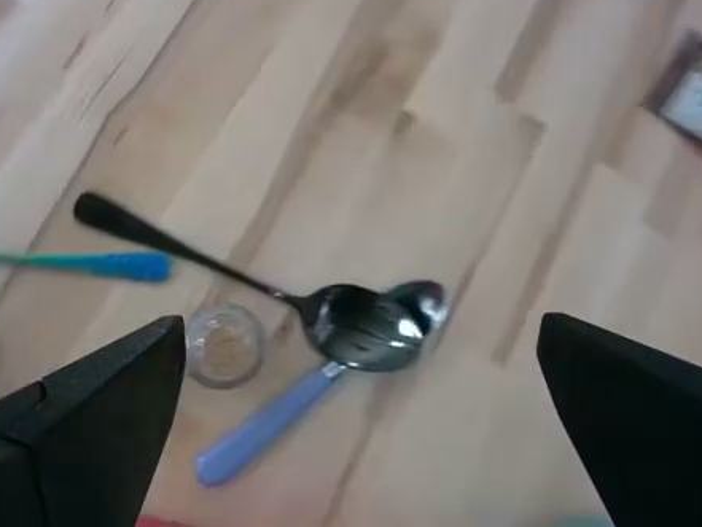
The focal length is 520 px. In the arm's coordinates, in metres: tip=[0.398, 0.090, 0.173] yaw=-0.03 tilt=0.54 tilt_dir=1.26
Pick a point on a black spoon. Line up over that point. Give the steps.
Black spoon: at (363, 330)
Where the gripper would land: (281, 335)
Gap right in the image ≈ 0.043 m
Gap up in the image ≈ 0.003 m
Image right, in the arm's axes = (cos(yaw), sin(yaw)) = (cos(-0.03), sin(-0.03)) = (1.000, -0.030)
Image up, in the arm's axes = (-sin(yaw), cos(yaw)) = (0.030, 1.000)
Move = gap right * image right + gap up * image up = 0.043 * (1.000, -0.030) + 0.003 * (0.030, 1.000) = (0.043, 0.002) m
Goal = tip + move = (0.398, 0.090) + (0.043, 0.002) = (0.441, 0.092) m
Distance to move = sqrt(0.043^2 + 0.002^2) = 0.043 m
Lined up before the move (within 0.02 m)? 0.043 >= 0.02, so no
